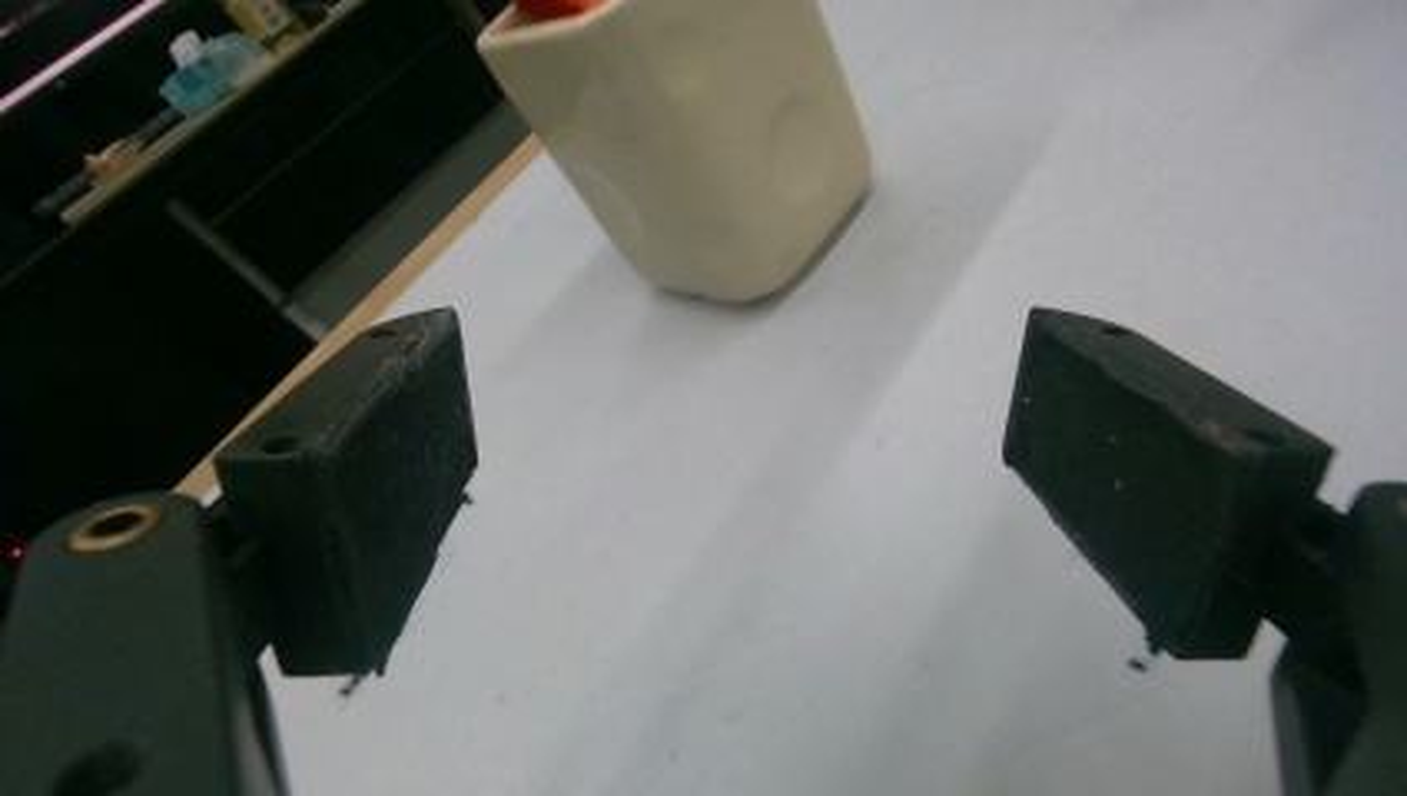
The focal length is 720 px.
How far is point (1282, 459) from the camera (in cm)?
6.7
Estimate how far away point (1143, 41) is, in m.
0.247
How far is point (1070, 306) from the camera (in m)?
0.190
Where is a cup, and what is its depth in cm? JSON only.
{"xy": [698, 140], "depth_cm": 20.1}
